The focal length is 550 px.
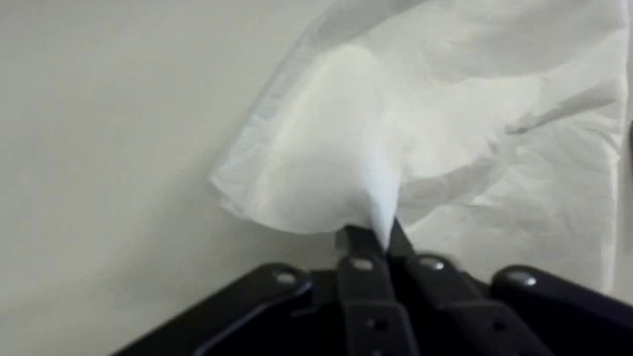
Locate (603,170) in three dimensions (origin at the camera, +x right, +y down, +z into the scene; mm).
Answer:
(95, -2, 195)

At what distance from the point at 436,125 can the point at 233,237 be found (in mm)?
106

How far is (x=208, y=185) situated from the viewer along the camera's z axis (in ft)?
0.775

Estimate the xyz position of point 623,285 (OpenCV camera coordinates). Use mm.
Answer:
(260, 92, 499)

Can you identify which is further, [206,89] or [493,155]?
[206,89]

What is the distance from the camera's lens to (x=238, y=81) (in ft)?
0.779

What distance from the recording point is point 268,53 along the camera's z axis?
24.6 cm

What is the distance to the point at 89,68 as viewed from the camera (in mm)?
197

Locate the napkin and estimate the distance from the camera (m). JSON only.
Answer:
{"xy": [476, 79], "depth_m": 0.194}

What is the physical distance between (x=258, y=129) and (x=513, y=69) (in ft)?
0.296

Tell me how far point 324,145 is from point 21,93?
0.109 meters

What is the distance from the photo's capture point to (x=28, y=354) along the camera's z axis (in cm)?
19.5

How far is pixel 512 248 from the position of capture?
19.5cm

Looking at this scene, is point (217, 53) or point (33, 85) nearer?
point (33, 85)

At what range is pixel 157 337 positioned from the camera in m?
0.098

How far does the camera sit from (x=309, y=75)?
7.07 inches

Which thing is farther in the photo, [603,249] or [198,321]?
[603,249]

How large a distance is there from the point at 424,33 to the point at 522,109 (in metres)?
0.042
